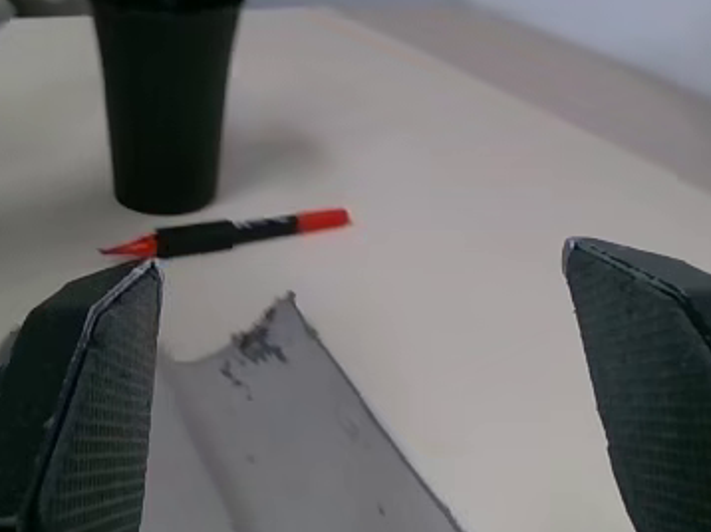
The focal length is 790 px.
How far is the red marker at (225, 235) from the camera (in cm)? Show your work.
True size ≈ 13.8 cm
Edge pixels: (102, 252), (350, 218)
Size in pixels = √((350 - 102)² + (252 - 218)²) = 250 px
Depth = focal length × true size / size in pixels = 790 × 13.8 / 250 = 43.6 cm
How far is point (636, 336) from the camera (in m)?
0.083
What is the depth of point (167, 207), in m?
0.435
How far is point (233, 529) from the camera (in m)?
0.245
